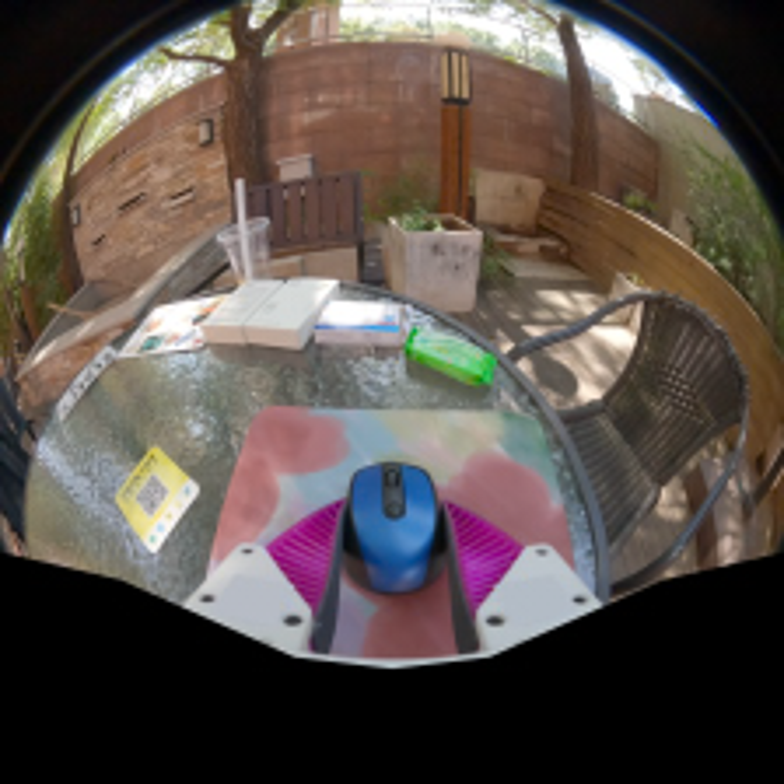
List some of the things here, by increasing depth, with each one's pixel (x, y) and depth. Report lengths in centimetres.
1. yellow QR code card: [159, 495]; 19.6 cm
2. colorful mouse pad: [292, 463]; 22.7 cm
3. green plastic package: [463, 362]; 28.5 cm
4. white box: [229, 320]; 33.0 cm
5. white box: [288, 316]; 33.1 cm
6. white box: [372, 323]; 33.3 cm
7. clear plastic cup: [257, 229]; 37.2 cm
8. wooden bench: [327, 211]; 90.1 cm
9. white stone planter: [435, 267]; 148.9 cm
10. white stone planter: [631, 316]; 168.7 cm

